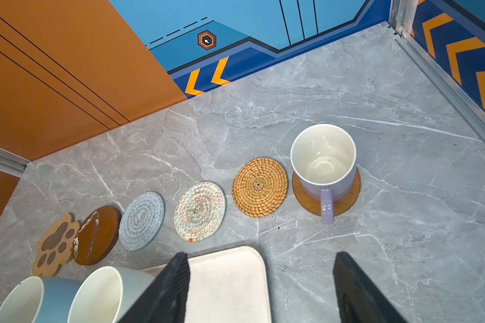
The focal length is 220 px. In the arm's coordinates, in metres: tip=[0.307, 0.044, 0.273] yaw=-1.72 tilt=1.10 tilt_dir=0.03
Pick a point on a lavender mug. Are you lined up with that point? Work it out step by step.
Lavender mug: pixel (323, 159)
Going straight down, the gripper lands at: (323, 287)
Error right in the picture: about 0.027 m
Error up in the picture: about 0.168 m
Picture right, in the arm's axes = (cos(yaw), sin(yaw)) = (cos(-1.72), sin(-1.72)) = (-0.149, -0.989)
Picture up, in the arm's axes = (-sin(yaw), cos(yaw)) = (0.989, -0.149)
Move = error right * picture right + error up * picture up = 0.027 * (-0.149, -0.989) + 0.168 * (0.989, -0.149) = (0.162, -0.052) m
New position = tip + move = (0.307, 0.044) + (0.162, -0.052) = (0.469, -0.008) m
Length of the move = sqrt(0.162^2 + (-0.052)^2) = 0.170 m
Lined up (within 0.02 m)? 0.170 >= 0.02, so no
